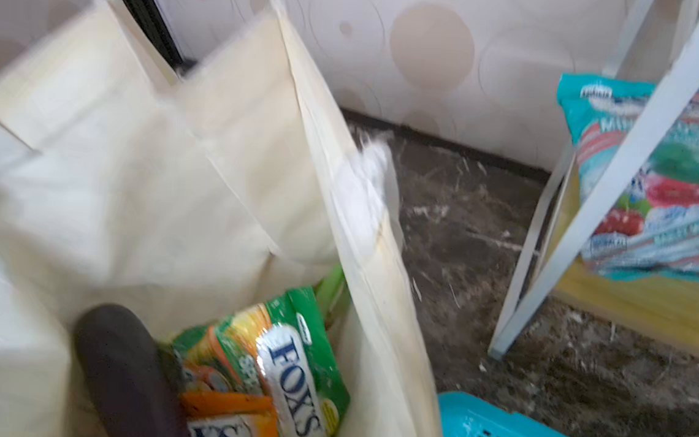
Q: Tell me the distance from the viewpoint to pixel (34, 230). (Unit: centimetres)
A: It's 24.7 cm away.
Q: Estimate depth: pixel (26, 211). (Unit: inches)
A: Pixel (26, 211) sits about 9.5 in away.
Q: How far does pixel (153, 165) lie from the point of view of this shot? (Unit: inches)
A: Around 10.2 in.
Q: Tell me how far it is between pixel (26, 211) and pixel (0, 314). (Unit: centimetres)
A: About 5.5 cm.
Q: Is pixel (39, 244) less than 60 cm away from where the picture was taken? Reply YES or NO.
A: YES
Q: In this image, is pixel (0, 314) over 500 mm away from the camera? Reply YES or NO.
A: NO
